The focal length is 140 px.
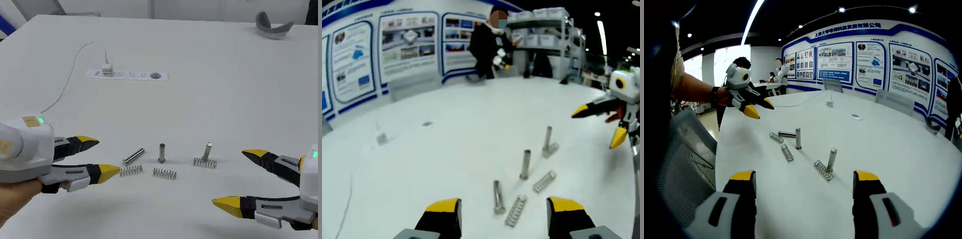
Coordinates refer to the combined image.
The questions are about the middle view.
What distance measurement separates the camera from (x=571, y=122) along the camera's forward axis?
1.366 feet

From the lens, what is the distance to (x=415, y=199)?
19.3cm

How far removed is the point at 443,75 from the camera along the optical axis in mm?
2201

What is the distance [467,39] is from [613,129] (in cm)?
249.8

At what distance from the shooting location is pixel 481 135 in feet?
1.229

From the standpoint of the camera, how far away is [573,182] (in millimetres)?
195

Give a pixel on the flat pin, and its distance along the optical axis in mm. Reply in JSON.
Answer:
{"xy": [497, 197], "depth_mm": 187}

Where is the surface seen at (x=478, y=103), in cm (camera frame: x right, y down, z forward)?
(-1.3, -7.1, 63.6)

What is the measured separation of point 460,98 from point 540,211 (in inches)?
25.86

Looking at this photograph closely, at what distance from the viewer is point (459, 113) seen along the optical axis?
53.1 cm

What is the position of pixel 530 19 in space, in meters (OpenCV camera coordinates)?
(0.788, -1.833, 1.963)

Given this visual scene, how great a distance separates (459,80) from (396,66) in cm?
112.7

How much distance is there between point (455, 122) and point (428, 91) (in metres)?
0.696

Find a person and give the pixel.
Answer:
(487, 43)

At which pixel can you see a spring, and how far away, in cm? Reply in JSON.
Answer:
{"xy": [516, 210], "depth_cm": 16.9}

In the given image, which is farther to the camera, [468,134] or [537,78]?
[537,78]

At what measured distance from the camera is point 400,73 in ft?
5.639

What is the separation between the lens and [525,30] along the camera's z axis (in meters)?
2.972

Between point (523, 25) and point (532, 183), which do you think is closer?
point (532, 183)

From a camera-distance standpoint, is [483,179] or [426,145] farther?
[426,145]
